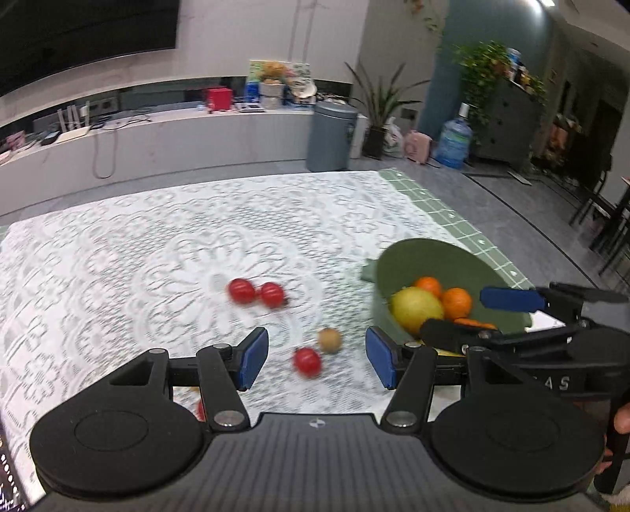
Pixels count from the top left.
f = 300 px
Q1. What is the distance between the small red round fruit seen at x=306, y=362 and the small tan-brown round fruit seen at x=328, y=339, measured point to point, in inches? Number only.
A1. 1.5

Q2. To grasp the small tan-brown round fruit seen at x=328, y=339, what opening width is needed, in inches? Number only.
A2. 1.0

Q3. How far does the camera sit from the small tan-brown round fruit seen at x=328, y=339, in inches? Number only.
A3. 12.0

